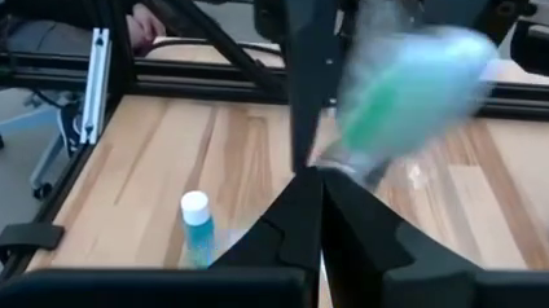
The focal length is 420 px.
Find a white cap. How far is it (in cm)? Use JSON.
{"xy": [194, 199], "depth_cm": 36.3}
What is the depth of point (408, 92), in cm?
10.7
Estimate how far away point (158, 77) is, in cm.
64.4
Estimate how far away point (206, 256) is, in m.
0.395
